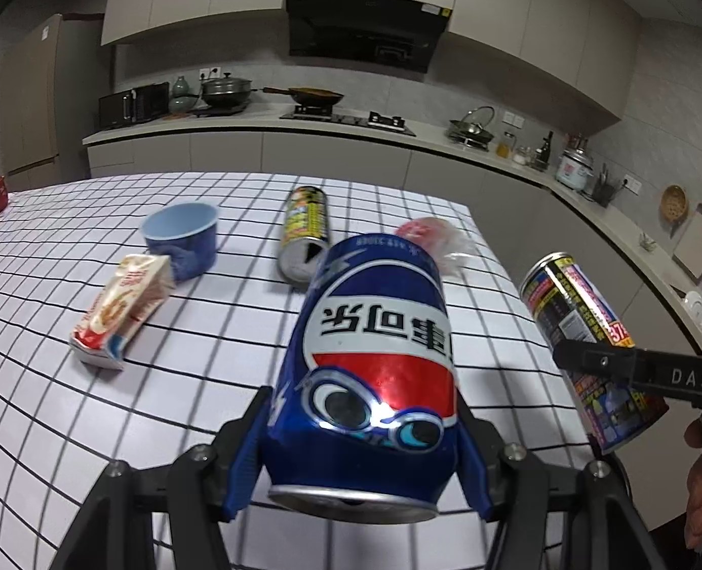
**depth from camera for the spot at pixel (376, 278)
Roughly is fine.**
Around 0.1 m.

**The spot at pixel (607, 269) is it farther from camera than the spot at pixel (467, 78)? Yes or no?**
No.

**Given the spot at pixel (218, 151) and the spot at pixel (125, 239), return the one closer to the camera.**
The spot at pixel (125, 239).

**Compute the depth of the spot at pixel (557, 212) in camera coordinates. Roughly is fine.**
Around 1.4 m.

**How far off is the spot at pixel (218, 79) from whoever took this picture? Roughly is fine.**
Around 1.4 m.

